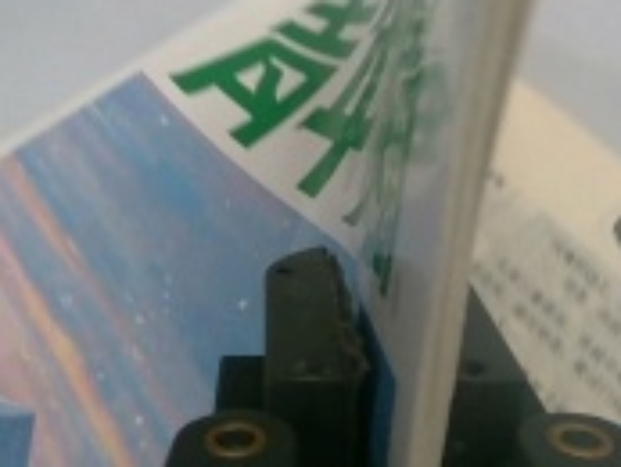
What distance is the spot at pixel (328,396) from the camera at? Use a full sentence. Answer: From the lens, the spot at pixel (328,396) is about 81 millimetres away.
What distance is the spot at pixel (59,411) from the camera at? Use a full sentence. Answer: From the lens, the spot at pixel (59,411) is about 177 millimetres away.
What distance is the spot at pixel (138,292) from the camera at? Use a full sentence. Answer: From the lens, the spot at pixel (138,292) is about 192 millimetres away.
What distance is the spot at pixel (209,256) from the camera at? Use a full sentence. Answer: From the lens, the spot at pixel (209,256) is about 195 millimetres away.
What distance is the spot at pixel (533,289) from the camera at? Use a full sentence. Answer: From the lens, the spot at pixel (533,289) is about 188 millimetres away.
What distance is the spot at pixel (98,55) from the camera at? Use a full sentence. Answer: From the lens, the spot at pixel (98,55) is about 233 millimetres away.
